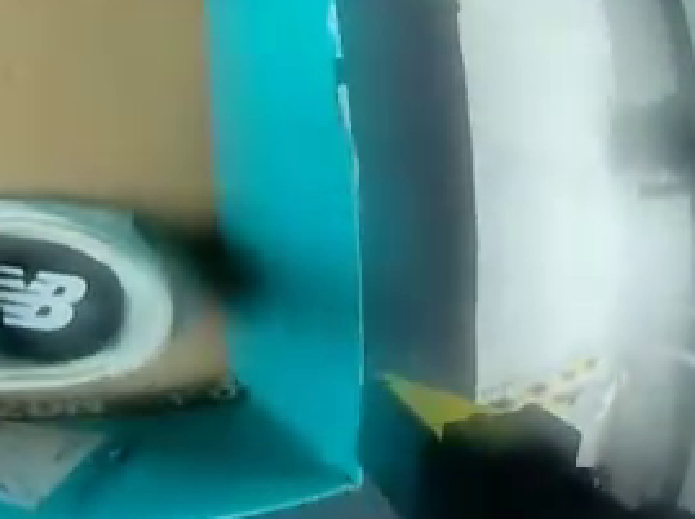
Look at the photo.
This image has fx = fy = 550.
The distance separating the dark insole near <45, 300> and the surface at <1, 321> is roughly 2.4 centimeters.
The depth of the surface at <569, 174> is 171.6 centimeters.
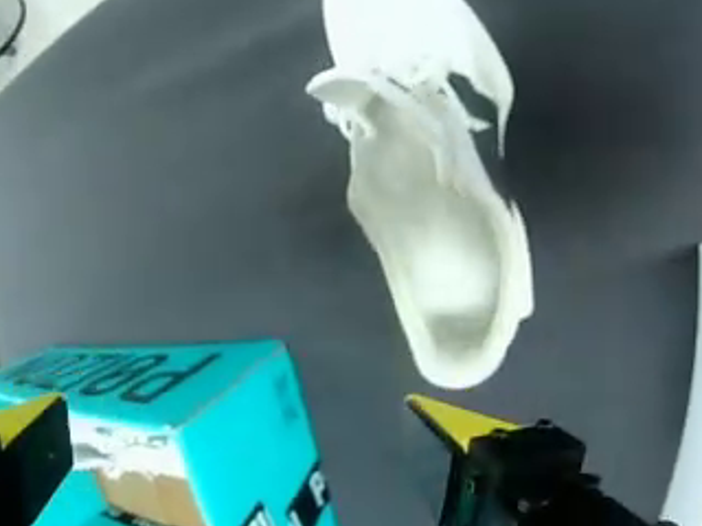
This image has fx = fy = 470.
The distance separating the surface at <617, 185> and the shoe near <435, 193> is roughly 15.5 centimeters.
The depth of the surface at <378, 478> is 41.1 centimeters.
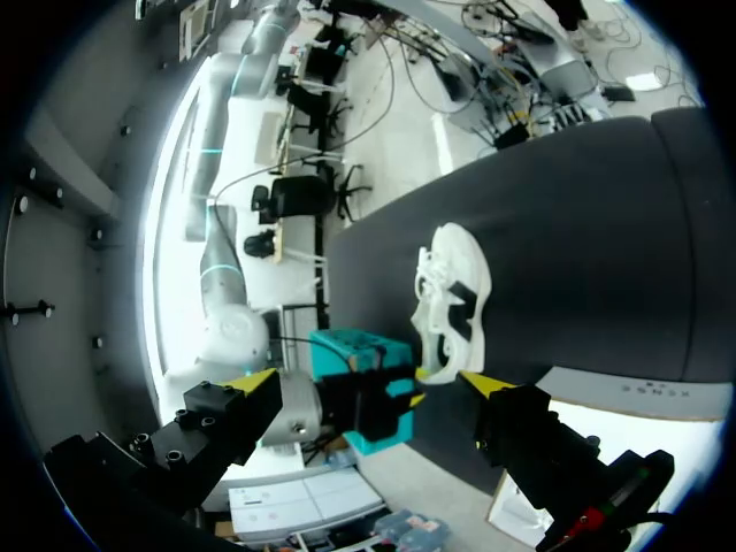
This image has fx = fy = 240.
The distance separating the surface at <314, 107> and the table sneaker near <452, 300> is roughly 328.3 centimeters.
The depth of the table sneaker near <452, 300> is 38.4 centimeters.
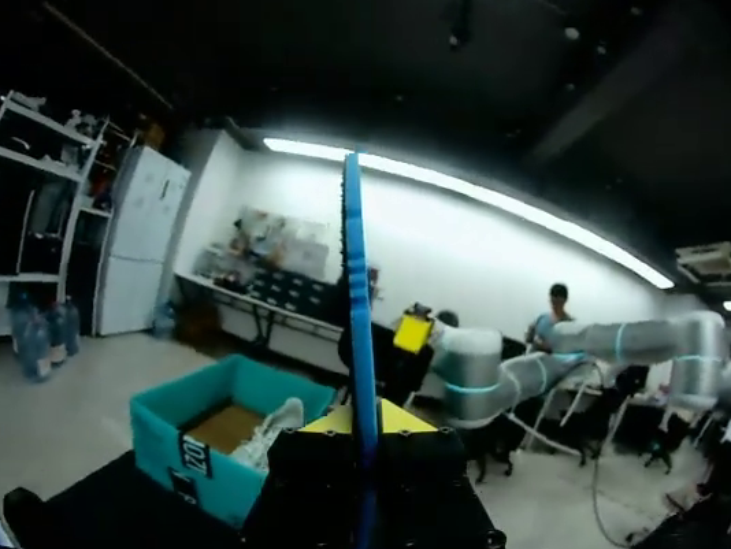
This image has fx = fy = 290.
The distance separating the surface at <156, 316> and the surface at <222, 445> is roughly 294.7 centimeters.
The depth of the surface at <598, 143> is 198.6 centimeters.
